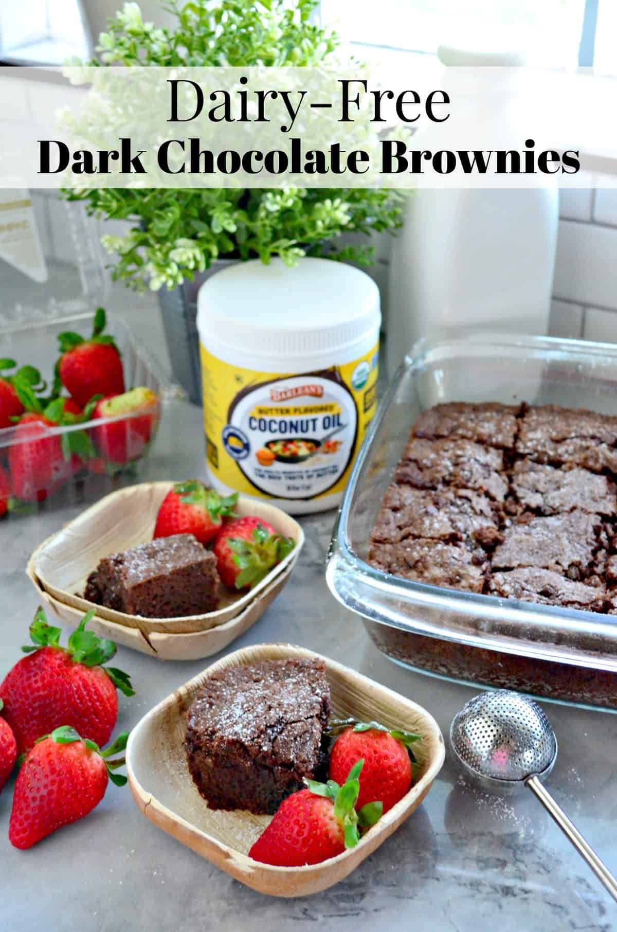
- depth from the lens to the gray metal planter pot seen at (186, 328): 86.3cm
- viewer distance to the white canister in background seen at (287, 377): 74.3cm
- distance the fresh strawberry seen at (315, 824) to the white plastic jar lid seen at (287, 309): 27.8cm
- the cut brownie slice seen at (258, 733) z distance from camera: 61.4cm
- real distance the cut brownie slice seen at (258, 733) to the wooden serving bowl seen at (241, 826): 4.5cm
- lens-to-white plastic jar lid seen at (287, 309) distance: 74.5cm
